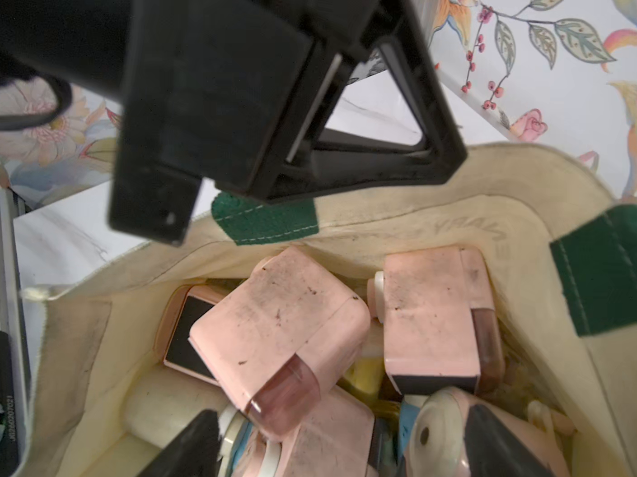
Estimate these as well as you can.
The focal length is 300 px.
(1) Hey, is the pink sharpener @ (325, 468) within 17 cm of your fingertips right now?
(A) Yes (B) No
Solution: (A)
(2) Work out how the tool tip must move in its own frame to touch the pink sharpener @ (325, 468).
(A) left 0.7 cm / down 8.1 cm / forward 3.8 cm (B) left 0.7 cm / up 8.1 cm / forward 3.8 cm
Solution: (A)
